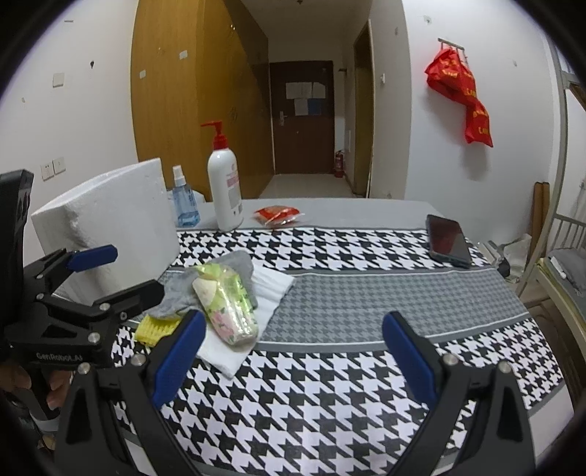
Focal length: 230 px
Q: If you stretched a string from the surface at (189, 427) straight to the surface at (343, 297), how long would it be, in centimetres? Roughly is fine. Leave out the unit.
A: 21
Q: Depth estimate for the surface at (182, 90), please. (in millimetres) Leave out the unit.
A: 1032
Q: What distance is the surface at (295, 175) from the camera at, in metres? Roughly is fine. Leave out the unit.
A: 3.73
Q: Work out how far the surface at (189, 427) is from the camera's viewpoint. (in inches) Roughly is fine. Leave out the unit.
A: 5
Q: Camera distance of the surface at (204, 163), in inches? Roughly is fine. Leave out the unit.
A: 52
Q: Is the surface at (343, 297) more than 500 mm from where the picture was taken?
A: no
